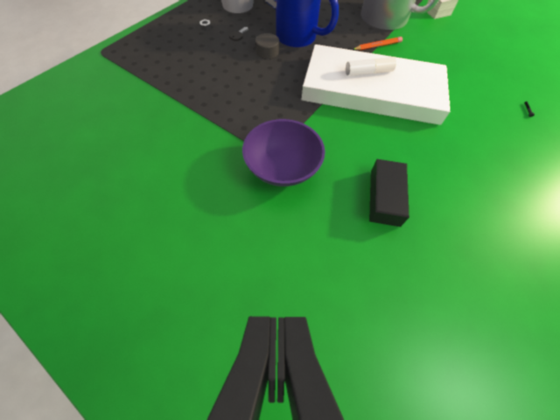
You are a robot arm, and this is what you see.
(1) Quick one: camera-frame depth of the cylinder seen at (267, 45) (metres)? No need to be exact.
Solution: 0.43
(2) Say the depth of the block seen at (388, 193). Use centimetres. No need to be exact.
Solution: 31
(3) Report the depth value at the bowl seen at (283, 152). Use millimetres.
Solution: 356
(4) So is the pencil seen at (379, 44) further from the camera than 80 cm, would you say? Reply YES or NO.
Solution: NO
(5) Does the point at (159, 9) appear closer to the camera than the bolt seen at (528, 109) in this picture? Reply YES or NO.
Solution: NO
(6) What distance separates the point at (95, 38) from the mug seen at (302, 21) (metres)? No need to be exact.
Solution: 1.73
